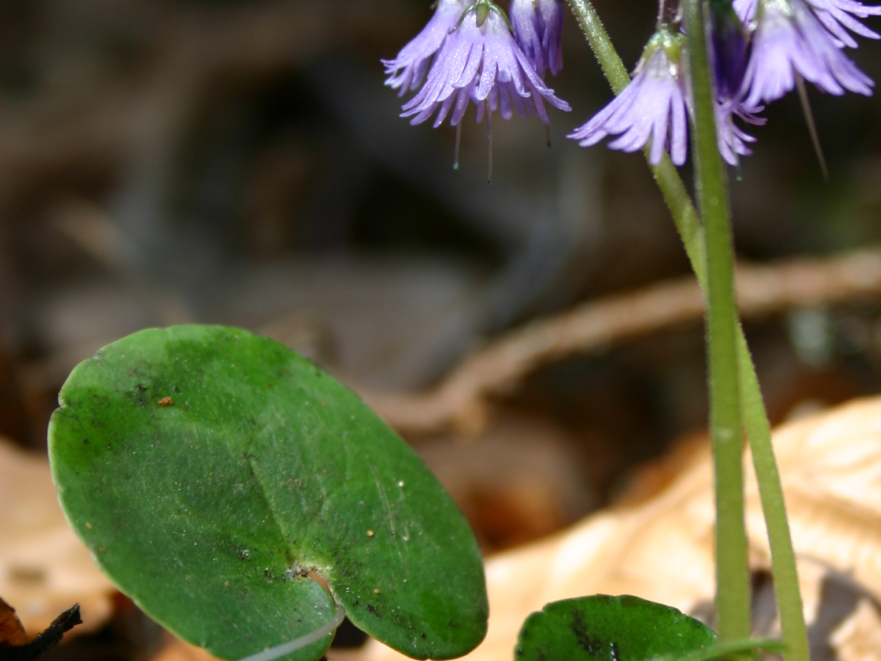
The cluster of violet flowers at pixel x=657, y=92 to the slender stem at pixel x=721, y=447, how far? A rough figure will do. 3 cm
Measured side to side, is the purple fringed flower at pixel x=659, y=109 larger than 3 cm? no
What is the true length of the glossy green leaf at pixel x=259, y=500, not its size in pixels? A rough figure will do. 5 cm
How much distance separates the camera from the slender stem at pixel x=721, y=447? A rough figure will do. 15 cm
